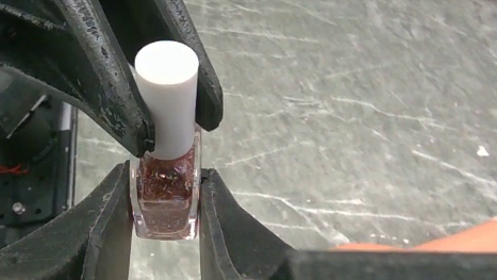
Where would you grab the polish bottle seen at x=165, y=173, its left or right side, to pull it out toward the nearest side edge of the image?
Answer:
left
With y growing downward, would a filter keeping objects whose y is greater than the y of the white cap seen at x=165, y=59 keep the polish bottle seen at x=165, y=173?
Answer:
yes
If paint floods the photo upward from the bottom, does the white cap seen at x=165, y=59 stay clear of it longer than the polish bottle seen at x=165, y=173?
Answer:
yes
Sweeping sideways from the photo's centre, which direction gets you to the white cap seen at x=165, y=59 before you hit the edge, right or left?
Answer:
left
